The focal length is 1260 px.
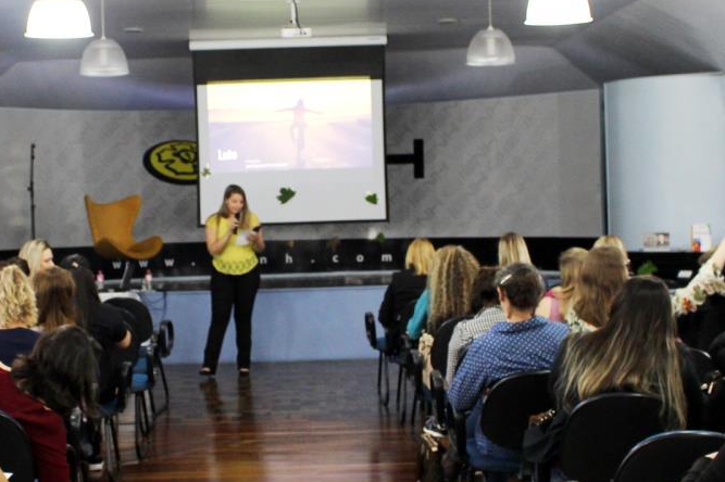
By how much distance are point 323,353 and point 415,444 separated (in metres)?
4.54

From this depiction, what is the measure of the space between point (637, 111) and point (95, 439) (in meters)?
9.50

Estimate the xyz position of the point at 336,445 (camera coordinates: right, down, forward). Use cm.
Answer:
(-17, 127, 784)

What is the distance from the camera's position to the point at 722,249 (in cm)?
638

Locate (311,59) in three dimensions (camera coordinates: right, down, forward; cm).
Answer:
(-53, -186, 1287)

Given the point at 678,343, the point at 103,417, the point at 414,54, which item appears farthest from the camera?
the point at 414,54

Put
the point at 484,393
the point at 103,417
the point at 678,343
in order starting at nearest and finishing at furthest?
1. the point at 678,343
2. the point at 484,393
3. the point at 103,417

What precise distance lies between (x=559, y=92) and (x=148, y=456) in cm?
1023

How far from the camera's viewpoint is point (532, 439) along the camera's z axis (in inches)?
178

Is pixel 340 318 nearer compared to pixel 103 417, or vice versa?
pixel 103 417

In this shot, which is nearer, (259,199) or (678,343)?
(678,343)

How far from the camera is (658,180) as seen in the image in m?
13.8

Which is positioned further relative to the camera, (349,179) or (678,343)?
(349,179)

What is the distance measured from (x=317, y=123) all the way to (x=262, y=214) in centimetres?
109

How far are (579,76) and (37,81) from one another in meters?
6.79

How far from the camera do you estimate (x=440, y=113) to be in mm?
17074

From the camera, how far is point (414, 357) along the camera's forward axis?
776cm

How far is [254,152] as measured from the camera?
1268 centimetres

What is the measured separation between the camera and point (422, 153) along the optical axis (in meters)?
17.0

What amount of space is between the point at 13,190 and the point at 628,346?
43.0 feet

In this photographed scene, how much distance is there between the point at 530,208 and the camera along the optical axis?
1678cm

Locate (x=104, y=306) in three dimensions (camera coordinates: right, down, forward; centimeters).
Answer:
(-141, 36, 679)

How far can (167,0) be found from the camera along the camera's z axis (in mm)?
10826
